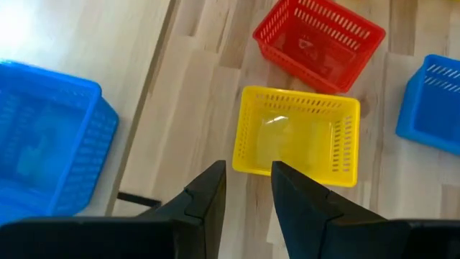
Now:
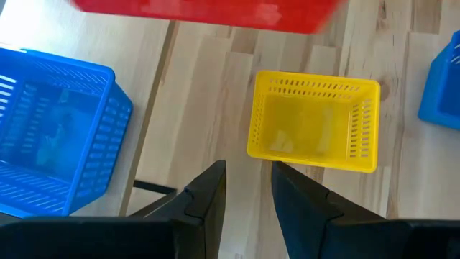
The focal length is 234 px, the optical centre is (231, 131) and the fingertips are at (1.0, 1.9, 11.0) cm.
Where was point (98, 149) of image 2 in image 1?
[81, 161]
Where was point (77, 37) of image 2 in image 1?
[66, 49]
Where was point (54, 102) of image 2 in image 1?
[38, 113]
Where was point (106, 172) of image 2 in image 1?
[88, 185]
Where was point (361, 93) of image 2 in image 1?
[343, 109]
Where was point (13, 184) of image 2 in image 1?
out of view
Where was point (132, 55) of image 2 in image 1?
[120, 69]
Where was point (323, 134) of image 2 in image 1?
[307, 148]
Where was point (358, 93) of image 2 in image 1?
[340, 110]
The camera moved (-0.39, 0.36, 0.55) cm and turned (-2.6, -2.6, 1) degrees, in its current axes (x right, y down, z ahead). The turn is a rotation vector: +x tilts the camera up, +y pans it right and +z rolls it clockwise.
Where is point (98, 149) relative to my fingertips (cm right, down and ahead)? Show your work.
Same point in image 1: (81, 161)
Lens distortion: small
With the camera's turn undone = (81, 161) rotated by (2.6, 2.6, -1) degrees = (97, 152)
Parallax in y = 152 − 149 = 3 px, too small to triangulate
Estimated depth ≈ 17.4 cm
Right of the camera ≈ -10.1 cm
Down from the camera ≈ 1.3 cm
From the fingertips = (right, down, depth) − fingertips = (-10.1, 1.3, 17.4) − (1.0, 1.9, 11.0) = (-11.1, -0.6, 6.4) cm
Between the fingers? no
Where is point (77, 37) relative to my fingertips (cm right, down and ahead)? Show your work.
Same point in image 1: (66, 49)
Lens distortion: small
With the camera's turn undone = (66, 49) rotated by (2.6, 2.6, -1) degrees = (77, 42)
Parallax in y = 42 − 37 = 5 px, too small to triangulate
Estimated depth ≈ 24.2 cm
Right of the camera ≈ -16.2 cm
Down from the camera ≈ -9.9 cm
From the fingertips = (right, down, depth) − fingertips = (-16.2, -9.9, 24.2) − (1.0, 1.9, 11.0) = (-17.2, -11.8, 13.2) cm
Between the fingers? no
